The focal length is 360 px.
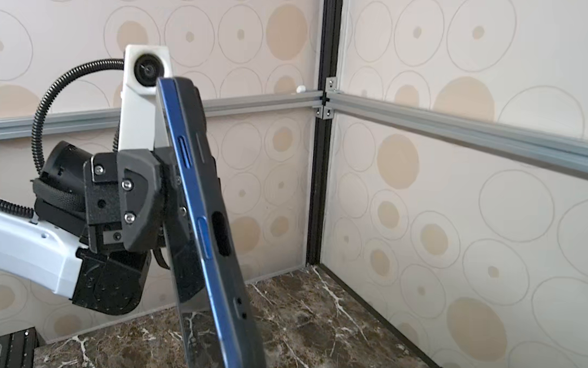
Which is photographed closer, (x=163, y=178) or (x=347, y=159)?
(x=163, y=178)

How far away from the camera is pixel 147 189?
223mm

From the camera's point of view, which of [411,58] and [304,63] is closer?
[411,58]

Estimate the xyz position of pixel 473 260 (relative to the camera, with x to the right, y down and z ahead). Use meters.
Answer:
(0.300, 0.127, 0.690)

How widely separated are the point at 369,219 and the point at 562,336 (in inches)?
15.02

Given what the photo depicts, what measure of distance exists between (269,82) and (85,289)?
635 millimetres

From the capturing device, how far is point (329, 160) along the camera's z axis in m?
0.975

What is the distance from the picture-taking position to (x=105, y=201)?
0.798 feet

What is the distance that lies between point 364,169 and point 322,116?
16.1 centimetres

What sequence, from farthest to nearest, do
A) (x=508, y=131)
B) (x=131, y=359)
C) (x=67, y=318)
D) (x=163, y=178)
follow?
(x=67, y=318) → (x=131, y=359) → (x=508, y=131) → (x=163, y=178)

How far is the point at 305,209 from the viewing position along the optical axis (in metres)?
1.021

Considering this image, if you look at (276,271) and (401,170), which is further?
(276,271)

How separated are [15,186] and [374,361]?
75.9 cm

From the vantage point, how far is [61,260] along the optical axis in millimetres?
298

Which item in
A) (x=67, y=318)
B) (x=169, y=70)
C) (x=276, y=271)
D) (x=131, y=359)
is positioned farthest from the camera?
(x=276, y=271)

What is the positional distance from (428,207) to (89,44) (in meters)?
0.693

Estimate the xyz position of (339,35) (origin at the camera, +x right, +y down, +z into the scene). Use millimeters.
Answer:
(94, -315, 888)

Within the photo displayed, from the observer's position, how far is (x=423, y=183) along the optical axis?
0.753 meters

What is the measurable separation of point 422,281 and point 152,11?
72.1 centimetres

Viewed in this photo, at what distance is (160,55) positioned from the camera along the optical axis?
25.5 centimetres

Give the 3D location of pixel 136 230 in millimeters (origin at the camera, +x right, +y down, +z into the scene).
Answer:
(-101, 28, 218)

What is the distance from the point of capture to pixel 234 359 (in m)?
0.110

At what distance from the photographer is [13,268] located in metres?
0.292
